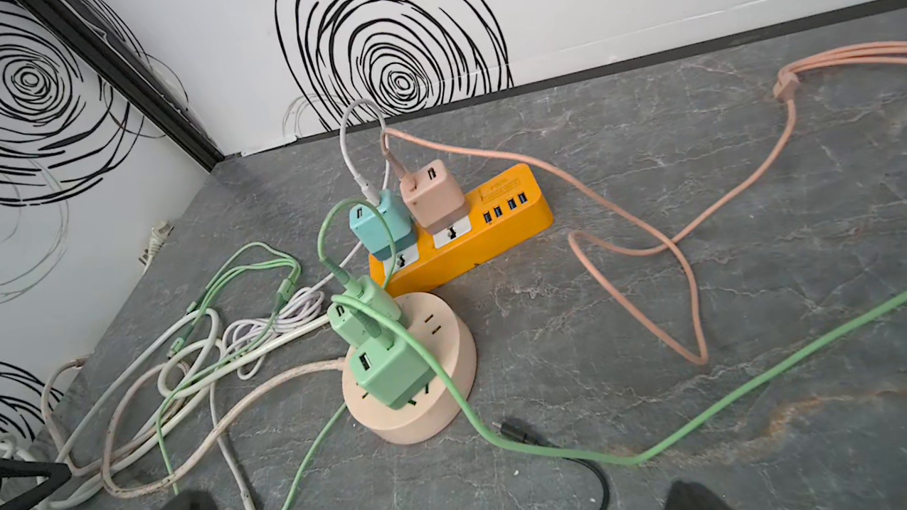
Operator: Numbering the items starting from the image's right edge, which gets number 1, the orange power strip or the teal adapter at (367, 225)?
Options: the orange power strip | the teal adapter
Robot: the orange power strip
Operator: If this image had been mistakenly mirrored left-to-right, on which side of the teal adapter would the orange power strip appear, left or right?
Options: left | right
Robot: left
